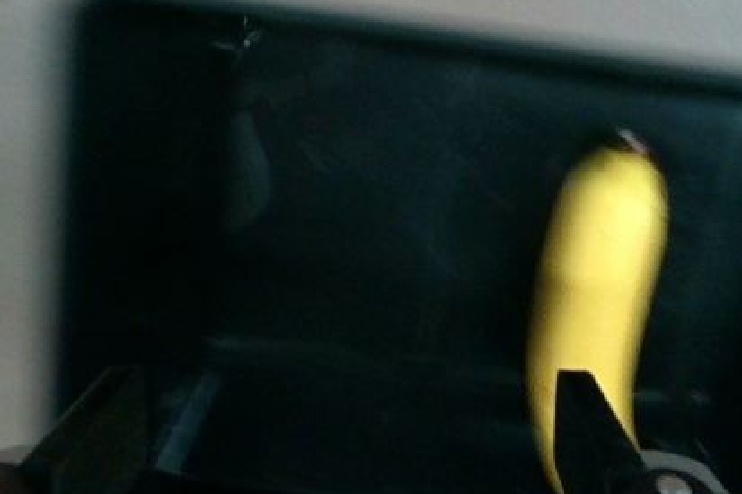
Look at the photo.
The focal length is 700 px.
**What's the left-right separation from the fingertips to the banana (centimetres)? Tell me briefly.**
Estimate: 9.0 cm right.

**What vertical offset, in the gripper frame, lies between the banana and the gripper's approach axis (centimetres)? Tell me briefly.**
1.8 cm up.

**Determine if the end effector, advanced 5 cm along its pointing direction, would still be short of the banana. True or false?**
true

